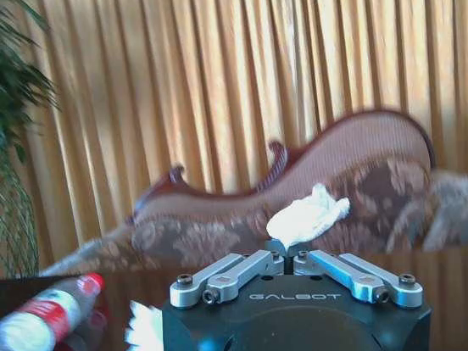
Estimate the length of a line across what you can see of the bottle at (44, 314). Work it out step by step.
Actual size ≈ 7.1 cm
Endpoints: (33, 297), (61, 340)
Size in pixels = √((61 − 33)² + (340 − 297)²) = 51 px
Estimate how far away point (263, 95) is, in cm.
226.9
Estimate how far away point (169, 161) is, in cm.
242.5
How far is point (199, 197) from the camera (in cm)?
184.7
